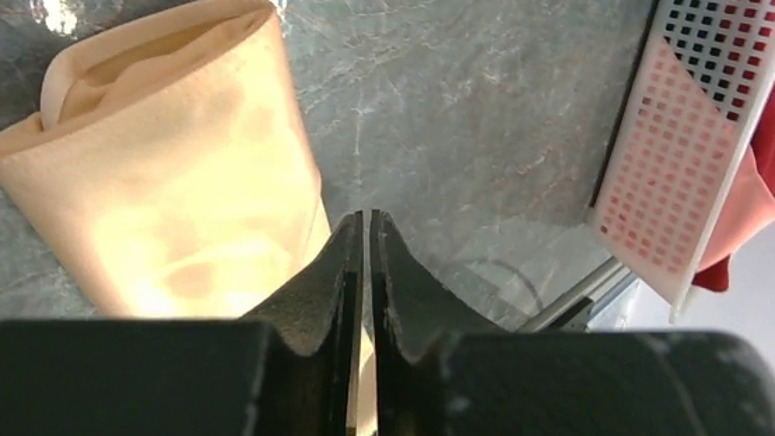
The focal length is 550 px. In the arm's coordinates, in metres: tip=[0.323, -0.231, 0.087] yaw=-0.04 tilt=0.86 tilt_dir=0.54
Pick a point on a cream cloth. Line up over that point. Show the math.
Cream cloth: pixel (162, 173)
Where the gripper would land: (262, 166)
Gap right in the image ≈ -0.032 m
Gap up in the image ≈ 0.009 m
Image right, in the arm's axes = (cos(yaw), sin(yaw)) = (cos(-0.04), sin(-0.04)) = (0.999, -0.040)
Image up, in the arm's axes = (-sin(yaw), cos(yaw)) = (0.040, 0.999)
Move = gap right × image right + gap up × image up = -0.032 × (0.999, -0.040) + 0.009 × (0.040, 0.999) = (-0.032, 0.010) m
Goal = tip + move = (0.323, -0.231) + (-0.032, 0.010) = (0.291, -0.221) m
Distance to move = √((-0.032)² + 0.010²) = 0.034 m
Lined up already (within 0.02 m)? 0.034 ≥ 0.02, so no
